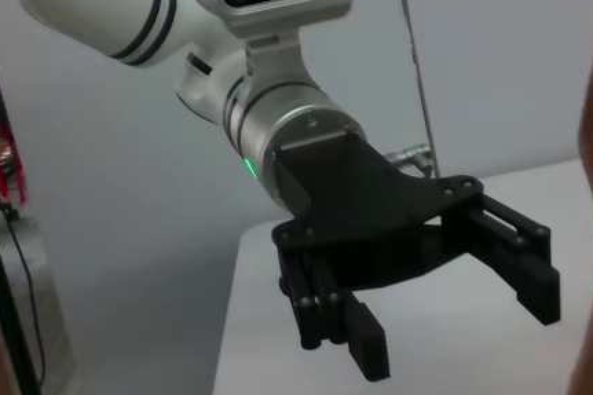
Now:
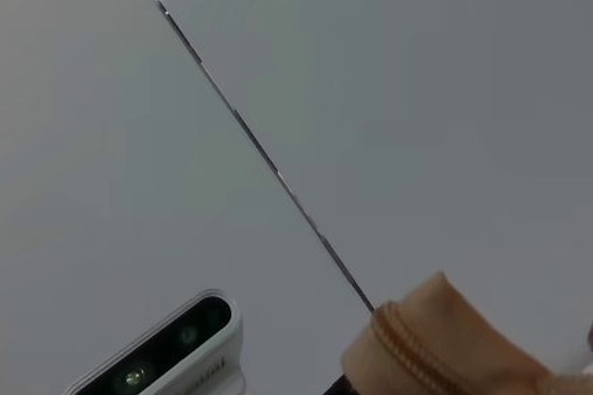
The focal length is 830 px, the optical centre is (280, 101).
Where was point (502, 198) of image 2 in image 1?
[567, 1]
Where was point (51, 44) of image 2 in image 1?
out of view
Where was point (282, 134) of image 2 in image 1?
out of view
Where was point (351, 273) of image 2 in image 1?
[410, 11]
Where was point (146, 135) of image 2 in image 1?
out of view
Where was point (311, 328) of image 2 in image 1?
[357, 43]
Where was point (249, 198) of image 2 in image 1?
out of view
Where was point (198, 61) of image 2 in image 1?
out of view
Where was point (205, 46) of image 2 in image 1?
out of view
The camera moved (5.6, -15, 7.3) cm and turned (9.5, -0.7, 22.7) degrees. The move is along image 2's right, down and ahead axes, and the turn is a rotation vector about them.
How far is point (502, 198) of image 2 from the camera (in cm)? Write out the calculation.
Match in image 1: (567, 1)
Lens distortion: small
Corrected for the turn = (567, 1) rotated by (-9.5, 0.7, -22.7) degrees = (540, 32)
Shift in y = 32 - 198 = -166 px
Pixels from centre = 32 - 101 = -69 px
Depth = (focal length * move down - pixels from centre * move ahead) / shift = (830 * (-15) - (-69) * 7.3) / (-166) = (-12450 - (-503.7)) / (-166) = -11946.3 / (-166) = 72.0 cm
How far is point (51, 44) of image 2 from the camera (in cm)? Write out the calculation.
Match in image 1: out of view, so can't triangulate
Depth ~ 71.2 cm
